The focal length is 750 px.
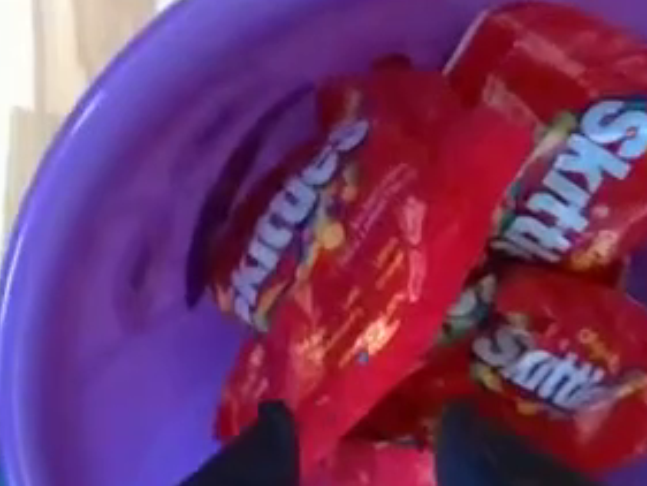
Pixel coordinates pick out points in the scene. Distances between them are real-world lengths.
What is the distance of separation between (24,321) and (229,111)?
54 mm

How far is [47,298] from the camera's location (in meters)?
0.12

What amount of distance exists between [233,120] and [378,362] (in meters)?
0.06

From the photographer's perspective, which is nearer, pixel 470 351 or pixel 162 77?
pixel 162 77

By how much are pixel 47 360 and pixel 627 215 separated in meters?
0.11

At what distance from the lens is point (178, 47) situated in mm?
104

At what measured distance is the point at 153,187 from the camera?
135 mm

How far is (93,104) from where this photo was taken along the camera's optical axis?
10.7 centimetres

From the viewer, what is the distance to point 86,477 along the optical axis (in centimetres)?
13.8

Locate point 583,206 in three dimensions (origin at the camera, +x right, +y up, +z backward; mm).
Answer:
(50, 7, -147)

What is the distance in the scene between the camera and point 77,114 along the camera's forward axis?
10.8 cm

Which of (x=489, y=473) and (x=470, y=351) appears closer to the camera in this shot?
(x=489, y=473)

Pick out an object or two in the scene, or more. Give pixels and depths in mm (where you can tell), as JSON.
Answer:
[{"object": "red packets", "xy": [480, 277]}, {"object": "purple bucket", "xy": [111, 229], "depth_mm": 127}]

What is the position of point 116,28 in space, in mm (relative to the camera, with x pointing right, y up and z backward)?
(-64, 66, -234)

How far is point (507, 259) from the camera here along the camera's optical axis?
0.15m

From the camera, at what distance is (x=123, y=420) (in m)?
0.15
